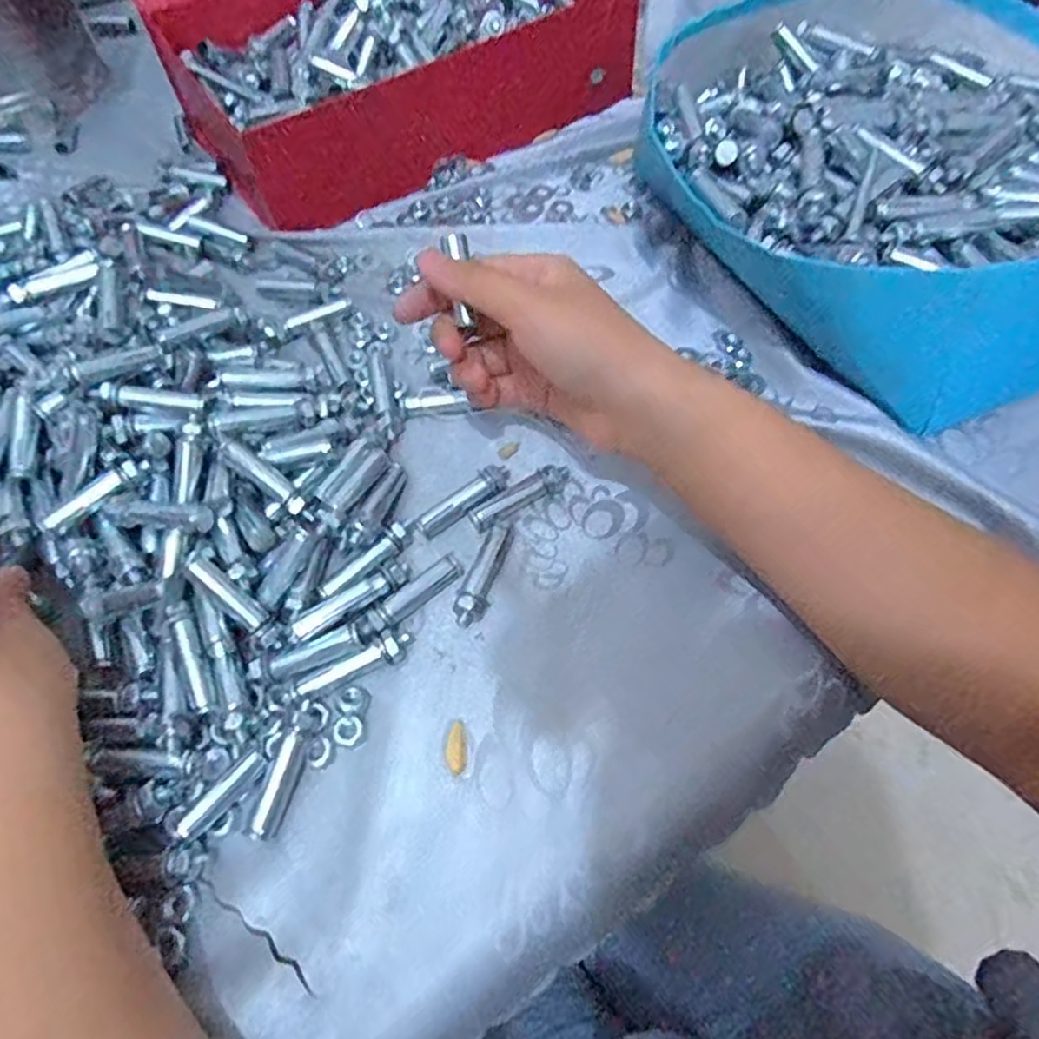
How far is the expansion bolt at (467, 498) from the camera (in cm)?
34.5
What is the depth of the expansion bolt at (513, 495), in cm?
34.8
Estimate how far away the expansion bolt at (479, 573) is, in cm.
32.5
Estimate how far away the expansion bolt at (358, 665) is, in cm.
30.4
